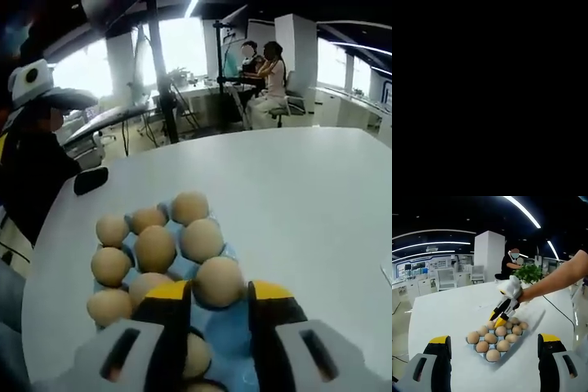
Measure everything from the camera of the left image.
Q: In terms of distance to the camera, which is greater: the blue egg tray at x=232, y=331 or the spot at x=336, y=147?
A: The spot at x=336, y=147, it's more distant.
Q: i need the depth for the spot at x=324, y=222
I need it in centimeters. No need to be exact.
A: The depth is 18 cm.
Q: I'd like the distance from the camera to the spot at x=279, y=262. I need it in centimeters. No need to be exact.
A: It's 16 cm away.
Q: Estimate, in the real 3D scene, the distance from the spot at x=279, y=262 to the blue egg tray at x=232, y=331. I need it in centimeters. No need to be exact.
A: My estimate is 9 cm.
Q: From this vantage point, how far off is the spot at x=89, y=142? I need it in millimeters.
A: About 1373 mm from the camera.
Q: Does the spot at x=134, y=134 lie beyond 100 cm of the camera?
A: yes
